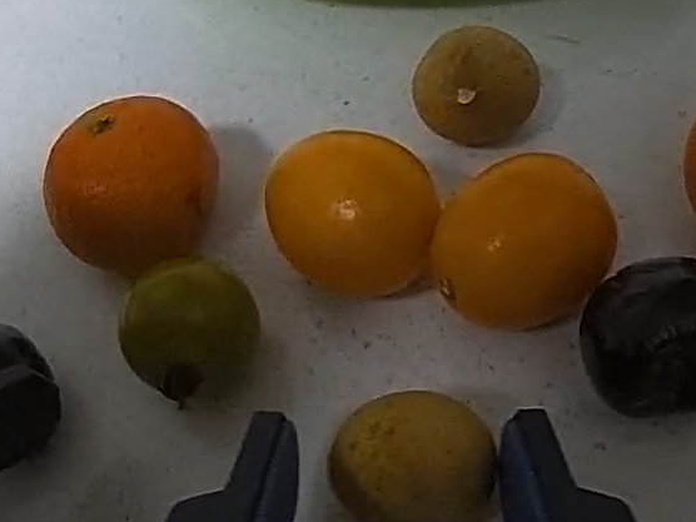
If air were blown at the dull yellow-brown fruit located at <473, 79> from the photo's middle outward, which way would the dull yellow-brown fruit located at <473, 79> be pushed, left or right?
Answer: right
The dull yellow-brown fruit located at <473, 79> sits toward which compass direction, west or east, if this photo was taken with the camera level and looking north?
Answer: east
